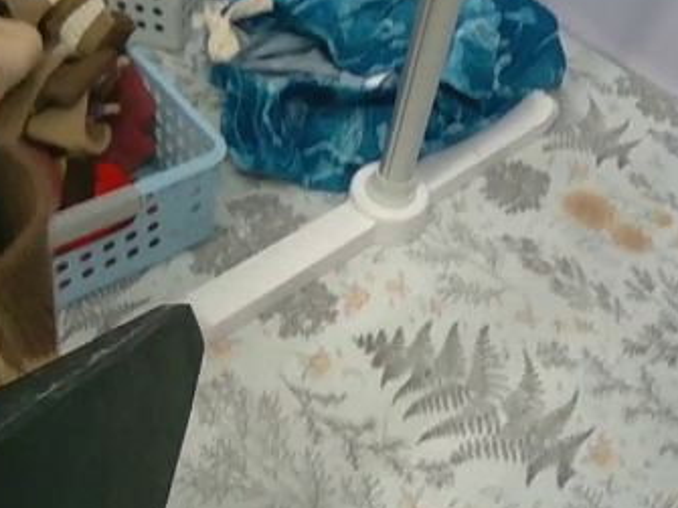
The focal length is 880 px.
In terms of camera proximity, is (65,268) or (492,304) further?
(492,304)

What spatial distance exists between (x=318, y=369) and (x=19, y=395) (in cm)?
43.9

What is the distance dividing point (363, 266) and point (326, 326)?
2.30 inches

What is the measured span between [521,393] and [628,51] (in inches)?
16.40

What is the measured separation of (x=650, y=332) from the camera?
0.575 m

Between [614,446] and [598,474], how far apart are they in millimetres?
23

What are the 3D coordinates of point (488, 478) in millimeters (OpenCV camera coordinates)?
(86, 127, 497)

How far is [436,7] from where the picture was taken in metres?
0.485

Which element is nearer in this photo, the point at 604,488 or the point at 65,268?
the point at 604,488

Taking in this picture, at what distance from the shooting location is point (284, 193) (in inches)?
25.28

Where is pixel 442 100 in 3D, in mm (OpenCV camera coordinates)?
(81, -119, 670)

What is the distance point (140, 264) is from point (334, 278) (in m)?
0.124

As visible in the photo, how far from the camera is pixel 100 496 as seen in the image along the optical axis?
0.372 feet

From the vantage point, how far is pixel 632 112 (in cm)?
74.1

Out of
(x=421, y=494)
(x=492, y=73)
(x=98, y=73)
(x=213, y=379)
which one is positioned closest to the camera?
(x=421, y=494)

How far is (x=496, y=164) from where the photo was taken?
679 mm

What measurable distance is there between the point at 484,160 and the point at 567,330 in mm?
158

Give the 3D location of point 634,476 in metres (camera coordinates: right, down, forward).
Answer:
(0.174, 0.131, 0.502)

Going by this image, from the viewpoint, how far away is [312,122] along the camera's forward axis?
665mm

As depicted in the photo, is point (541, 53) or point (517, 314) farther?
point (541, 53)

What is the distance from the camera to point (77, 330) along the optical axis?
55.2cm

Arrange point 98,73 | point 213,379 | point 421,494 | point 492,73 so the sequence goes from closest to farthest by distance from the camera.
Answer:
point 421,494
point 213,379
point 98,73
point 492,73

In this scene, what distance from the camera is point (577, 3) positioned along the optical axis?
2.693 feet
